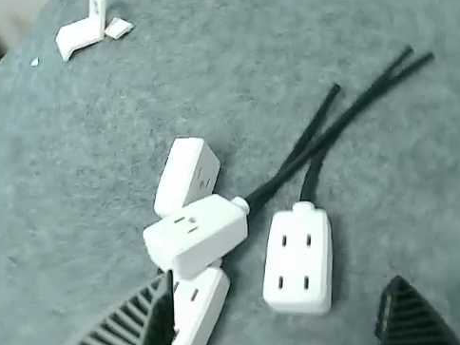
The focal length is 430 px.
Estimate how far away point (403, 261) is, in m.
0.188
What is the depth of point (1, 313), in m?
0.242
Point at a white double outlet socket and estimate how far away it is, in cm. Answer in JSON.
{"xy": [297, 259], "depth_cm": 18.4}
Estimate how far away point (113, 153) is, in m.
0.263
